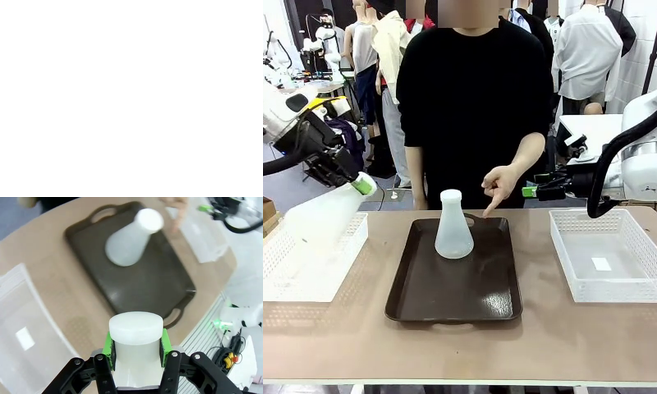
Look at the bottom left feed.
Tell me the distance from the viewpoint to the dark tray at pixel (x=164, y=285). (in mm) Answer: 478
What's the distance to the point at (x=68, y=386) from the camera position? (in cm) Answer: 8.3
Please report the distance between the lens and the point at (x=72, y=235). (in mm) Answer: 367
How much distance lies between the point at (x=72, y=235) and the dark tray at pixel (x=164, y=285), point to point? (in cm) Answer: 32.1
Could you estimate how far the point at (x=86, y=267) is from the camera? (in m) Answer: 0.380
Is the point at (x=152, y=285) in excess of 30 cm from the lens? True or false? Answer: true
